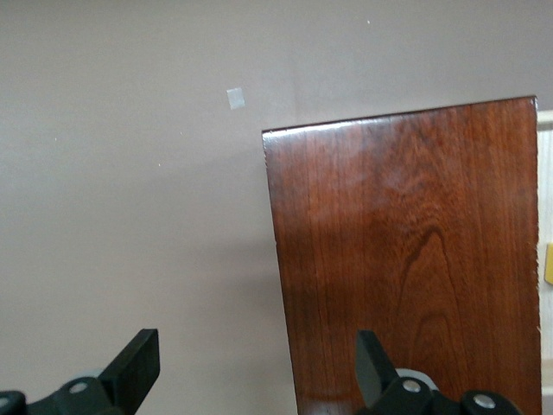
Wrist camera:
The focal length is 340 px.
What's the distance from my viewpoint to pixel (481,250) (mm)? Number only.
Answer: 327
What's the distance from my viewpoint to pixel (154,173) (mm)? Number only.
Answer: 551
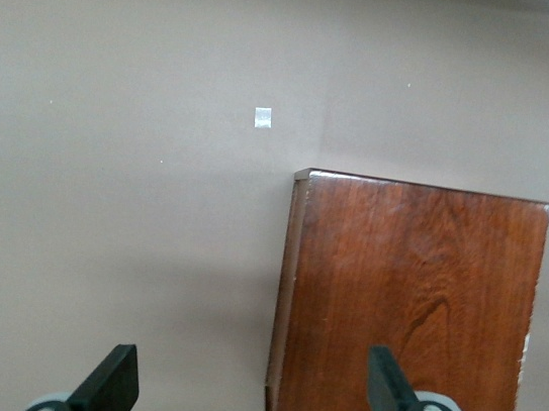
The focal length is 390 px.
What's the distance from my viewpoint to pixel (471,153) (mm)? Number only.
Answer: 604
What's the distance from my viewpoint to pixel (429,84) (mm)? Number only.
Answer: 595
